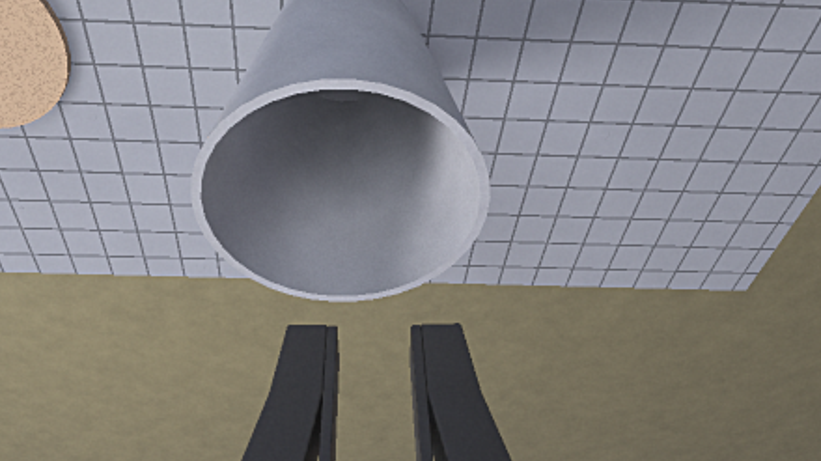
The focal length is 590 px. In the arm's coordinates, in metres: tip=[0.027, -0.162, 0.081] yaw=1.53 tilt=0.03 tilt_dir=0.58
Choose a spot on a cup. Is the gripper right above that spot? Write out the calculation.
Cup: at (340, 153)
Where the gripper would land: (364, 37)
Offset right in the picture ~ -0.011 m
Offset up in the picture ~ -0.037 m
Picture right, in the arm's axes = (cos(yaw), sin(yaw)) = (cos(1.53), sin(1.53)) = (0.041, 0.999)
Picture up, in the arm's axes = (-sin(yaw), cos(yaw)) = (-0.999, 0.041)
Move = offset right * picture right + offset up * picture up = -0.011 * (0.041, 0.999) + (-0.037) * (-0.999, 0.041) = (0.037, -0.013) m
New position = tip + move = (0.027, -0.162) + (0.037, -0.013) = (0.064, -0.175) m
Distance to move = sqrt(0.037**2 + (-0.013)**2) = 0.039 m
Lined up (within 0.02 m)? 0.039 >= 0.02, so no
